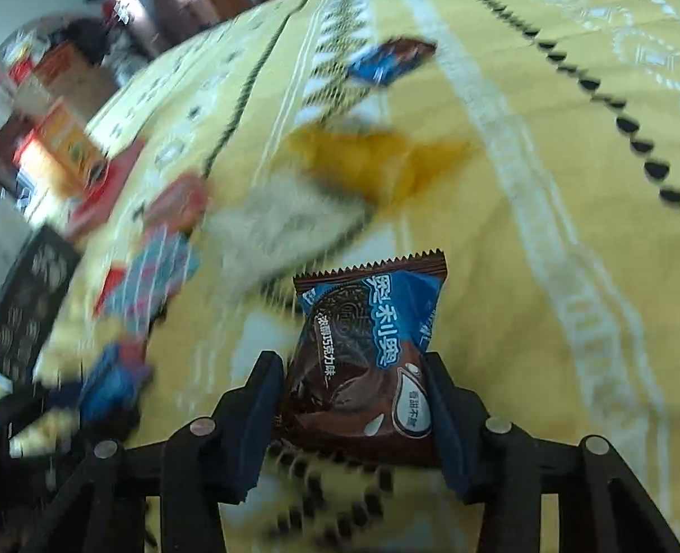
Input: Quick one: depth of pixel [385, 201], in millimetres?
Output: Somewhere near 174 mm.
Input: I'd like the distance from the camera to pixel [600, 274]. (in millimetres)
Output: Maybe 106 mm.
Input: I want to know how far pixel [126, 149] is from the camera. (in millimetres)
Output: It's roughly 448 mm from the lens.
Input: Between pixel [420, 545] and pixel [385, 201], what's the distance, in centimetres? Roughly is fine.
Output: Around 16 cm, point to point.
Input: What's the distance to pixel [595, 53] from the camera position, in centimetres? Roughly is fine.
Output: About 18 cm from the camera.
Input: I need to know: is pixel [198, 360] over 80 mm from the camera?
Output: yes
